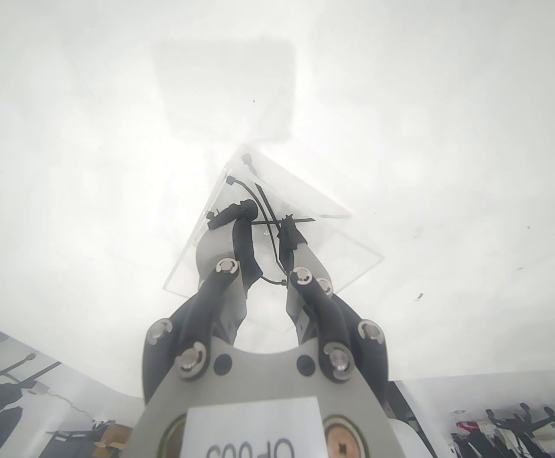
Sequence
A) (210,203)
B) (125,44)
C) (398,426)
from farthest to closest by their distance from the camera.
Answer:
(398,426), (210,203), (125,44)

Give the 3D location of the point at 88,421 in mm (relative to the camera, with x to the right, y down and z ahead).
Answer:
(-2589, 2815, 2801)

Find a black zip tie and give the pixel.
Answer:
[306,220]

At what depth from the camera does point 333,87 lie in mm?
98

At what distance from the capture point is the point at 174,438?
4.7 cm

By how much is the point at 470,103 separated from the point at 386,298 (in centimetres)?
16.0

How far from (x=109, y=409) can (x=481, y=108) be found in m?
4.181

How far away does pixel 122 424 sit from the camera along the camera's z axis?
2952 mm

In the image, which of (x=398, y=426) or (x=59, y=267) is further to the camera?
(x=398, y=426)

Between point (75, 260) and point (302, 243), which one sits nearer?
point (302, 243)

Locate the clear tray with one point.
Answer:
(347, 255)

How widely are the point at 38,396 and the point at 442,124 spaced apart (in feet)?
13.593

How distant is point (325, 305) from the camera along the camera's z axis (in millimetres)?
77

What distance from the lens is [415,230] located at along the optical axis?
5.66 inches

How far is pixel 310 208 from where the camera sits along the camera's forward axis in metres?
0.136

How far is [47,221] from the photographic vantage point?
0.148 m

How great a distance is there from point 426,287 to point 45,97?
0.993ft

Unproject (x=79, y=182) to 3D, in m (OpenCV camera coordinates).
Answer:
(-0.126, -0.030, 0.130)

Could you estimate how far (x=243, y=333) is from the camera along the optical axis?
23.1 centimetres
